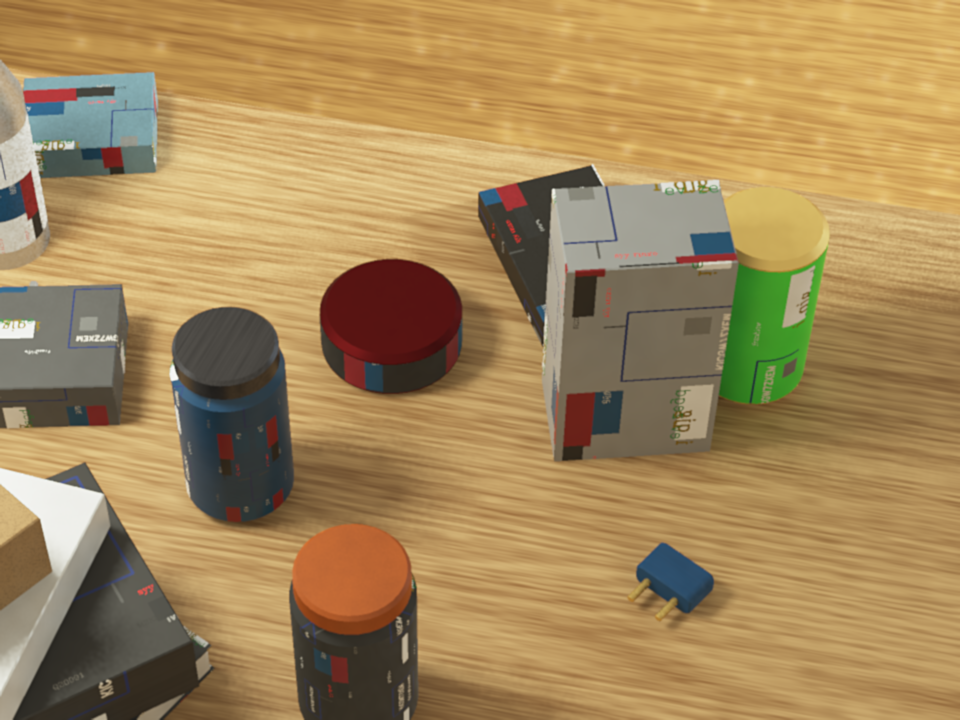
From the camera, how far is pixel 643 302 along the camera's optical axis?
3.739 feet

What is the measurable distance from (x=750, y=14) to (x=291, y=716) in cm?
181.7

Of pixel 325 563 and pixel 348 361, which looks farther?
pixel 348 361

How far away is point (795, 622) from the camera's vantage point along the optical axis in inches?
45.87

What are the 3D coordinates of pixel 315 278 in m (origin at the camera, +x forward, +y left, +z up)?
(1.329, 0.102, 0.051)

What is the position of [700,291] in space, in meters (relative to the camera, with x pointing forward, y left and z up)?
(1.137, -0.117, 0.036)

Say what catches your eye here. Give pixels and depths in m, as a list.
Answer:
- can [772, 292]: 1.189 m
- jar [232, 413]: 1.126 m

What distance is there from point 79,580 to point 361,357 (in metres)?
0.25

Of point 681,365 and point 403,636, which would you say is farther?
point 681,365

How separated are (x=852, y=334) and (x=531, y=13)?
152.5 centimetres

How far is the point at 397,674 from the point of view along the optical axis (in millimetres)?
1068

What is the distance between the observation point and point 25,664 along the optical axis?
1.01 metres

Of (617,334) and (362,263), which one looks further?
(362,263)

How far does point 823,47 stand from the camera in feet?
8.94

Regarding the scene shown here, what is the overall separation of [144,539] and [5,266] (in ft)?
0.76

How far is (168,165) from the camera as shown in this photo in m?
1.39

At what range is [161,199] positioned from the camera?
1.37 meters

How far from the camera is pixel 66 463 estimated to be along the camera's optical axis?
4.035ft
